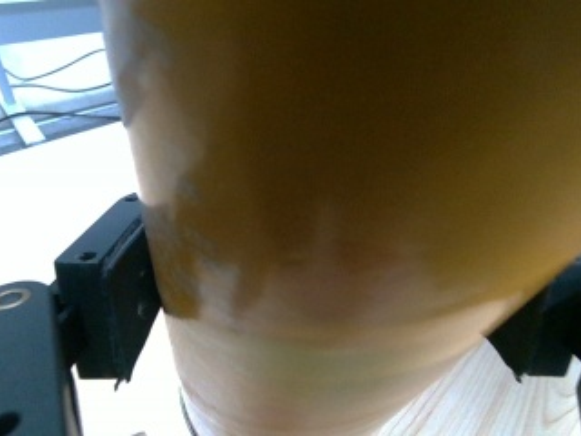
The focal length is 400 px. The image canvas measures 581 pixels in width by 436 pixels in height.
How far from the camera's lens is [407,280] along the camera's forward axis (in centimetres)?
5.5

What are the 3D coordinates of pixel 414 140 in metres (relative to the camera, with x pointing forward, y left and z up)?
(0.041, -0.013, 0.008)

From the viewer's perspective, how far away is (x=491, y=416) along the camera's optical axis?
0.261 m

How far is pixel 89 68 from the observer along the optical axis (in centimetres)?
199.8

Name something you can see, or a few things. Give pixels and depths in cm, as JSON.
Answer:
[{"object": "canister", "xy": [371, 182], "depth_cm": 4.5}]

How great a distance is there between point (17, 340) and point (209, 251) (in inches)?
1.29

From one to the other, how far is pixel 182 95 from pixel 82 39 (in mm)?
2678

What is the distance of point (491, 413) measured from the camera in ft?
0.860

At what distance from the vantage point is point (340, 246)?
51mm

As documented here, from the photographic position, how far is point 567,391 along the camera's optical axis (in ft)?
0.921

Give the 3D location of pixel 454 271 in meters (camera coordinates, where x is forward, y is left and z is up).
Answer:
(0.054, -0.023, -0.007)

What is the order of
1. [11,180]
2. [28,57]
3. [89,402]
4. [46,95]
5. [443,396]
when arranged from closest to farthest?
[89,402] → [443,396] → [11,180] → [46,95] → [28,57]

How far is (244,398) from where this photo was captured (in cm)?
8.6

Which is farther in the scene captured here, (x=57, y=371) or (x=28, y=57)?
(x=28, y=57)

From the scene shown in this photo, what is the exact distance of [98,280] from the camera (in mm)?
72

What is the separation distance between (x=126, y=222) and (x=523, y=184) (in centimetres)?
7.4

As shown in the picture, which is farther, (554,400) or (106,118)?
(106,118)

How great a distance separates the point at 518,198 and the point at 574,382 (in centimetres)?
32.3
